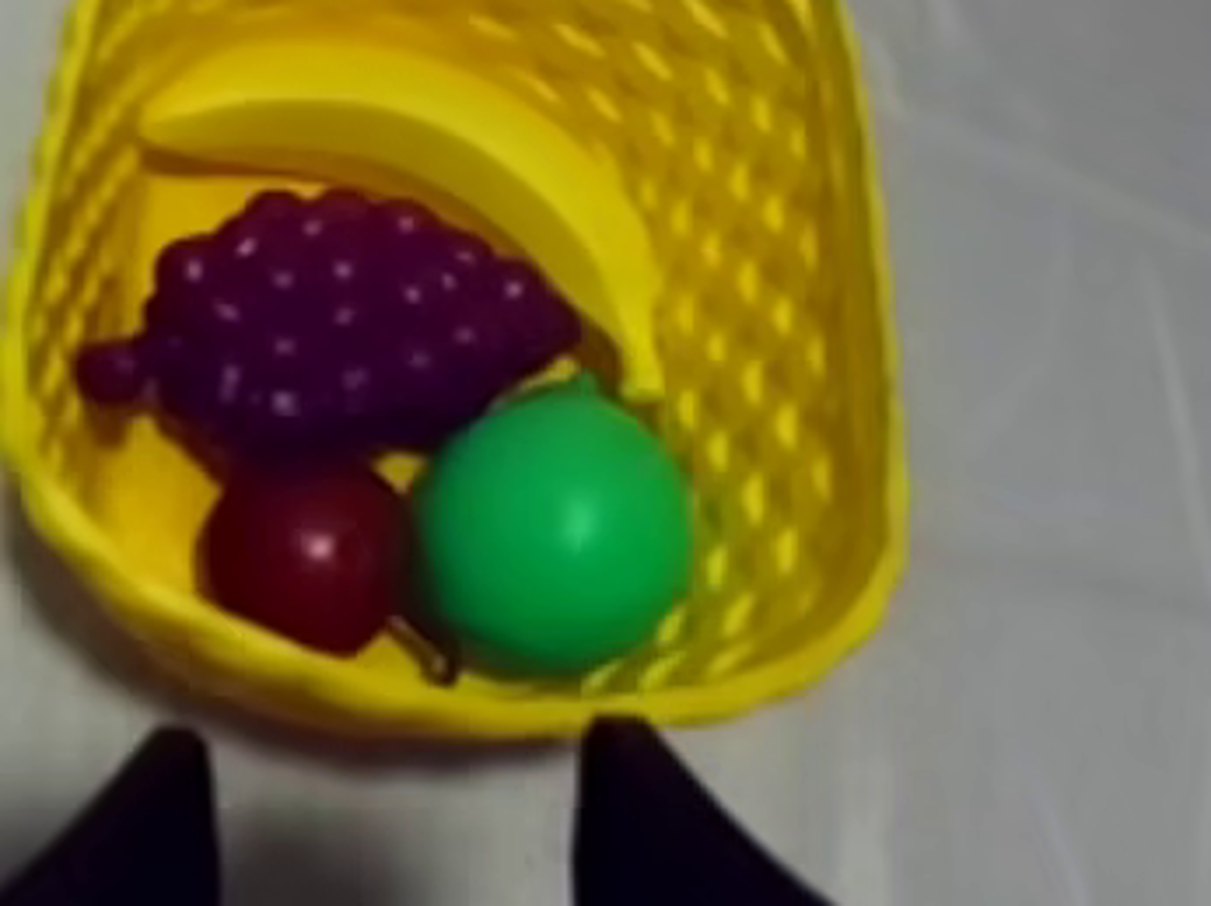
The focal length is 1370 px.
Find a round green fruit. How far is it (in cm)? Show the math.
Pixel: (554, 526)
Opposite edges: (441, 623), (671, 451)
Apparent size = √((671 - 441)² + (623 - 451)²) = 287 px
Actual size ≈ 6.5 cm
Depth = focal length × actual size / apparent size = 1370 × 6.5 / 287 = 31.0 cm
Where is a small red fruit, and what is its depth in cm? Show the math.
Pixel: (306, 550)
Opposite edges: (205, 538), (399, 566)
Apparent size = √((399 - 205)² + (566 - 538)²) = 196 px
Actual size ≈ 4.3 cm
Depth = focal length × actual size / apparent size = 1370 × 4.3 / 196 = 30.1 cm
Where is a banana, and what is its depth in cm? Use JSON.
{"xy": [432, 148], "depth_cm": 36.1}
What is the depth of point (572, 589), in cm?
29.5
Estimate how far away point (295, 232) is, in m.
0.309
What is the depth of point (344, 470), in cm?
30.4
